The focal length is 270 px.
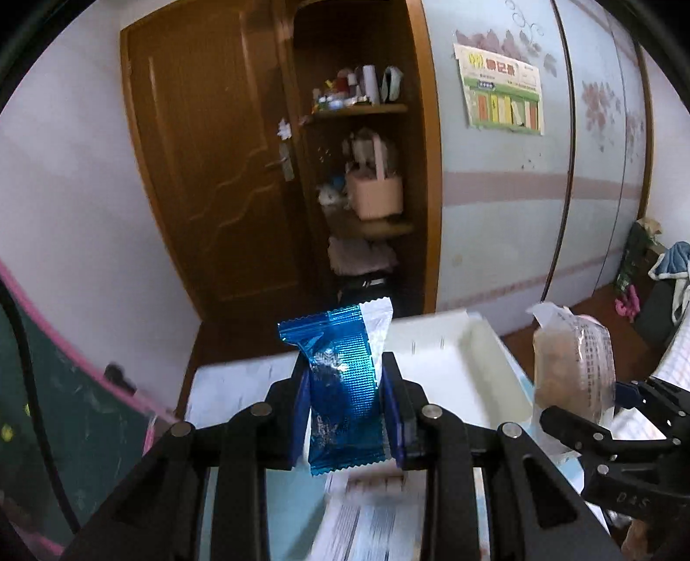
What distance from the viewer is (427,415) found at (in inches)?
2.66

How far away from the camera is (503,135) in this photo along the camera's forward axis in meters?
0.706

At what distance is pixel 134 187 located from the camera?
3.288ft

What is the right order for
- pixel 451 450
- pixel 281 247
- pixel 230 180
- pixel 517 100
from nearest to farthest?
1. pixel 451 450
2. pixel 517 100
3. pixel 230 180
4. pixel 281 247

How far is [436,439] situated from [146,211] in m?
1.571

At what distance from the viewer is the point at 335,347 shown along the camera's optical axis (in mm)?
101

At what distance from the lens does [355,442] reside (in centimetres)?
8.8

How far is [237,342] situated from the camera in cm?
150.5

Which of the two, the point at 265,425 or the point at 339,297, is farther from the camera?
the point at 339,297

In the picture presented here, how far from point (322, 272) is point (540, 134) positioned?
1.329m

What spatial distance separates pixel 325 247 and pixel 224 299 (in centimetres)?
72.5

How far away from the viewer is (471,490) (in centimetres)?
4.0

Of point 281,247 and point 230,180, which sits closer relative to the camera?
point 230,180

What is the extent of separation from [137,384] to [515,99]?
1.829 meters

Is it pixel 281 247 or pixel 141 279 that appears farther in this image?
pixel 281 247

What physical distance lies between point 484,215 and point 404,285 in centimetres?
47.1

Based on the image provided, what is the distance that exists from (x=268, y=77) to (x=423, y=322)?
4.200 ft

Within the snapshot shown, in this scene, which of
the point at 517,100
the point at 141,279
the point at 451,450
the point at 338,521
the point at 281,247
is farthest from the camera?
the point at 281,247

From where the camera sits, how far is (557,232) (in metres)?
0.980

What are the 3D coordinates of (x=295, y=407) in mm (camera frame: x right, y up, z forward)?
(-15, -39, 75)

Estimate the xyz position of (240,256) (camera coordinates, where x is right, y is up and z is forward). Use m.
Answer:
(-0.598, 0.144, 1.453)

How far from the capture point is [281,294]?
1637 millimetres

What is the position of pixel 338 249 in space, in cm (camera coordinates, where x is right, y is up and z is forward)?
(-3.1, 14.8, 129.9)
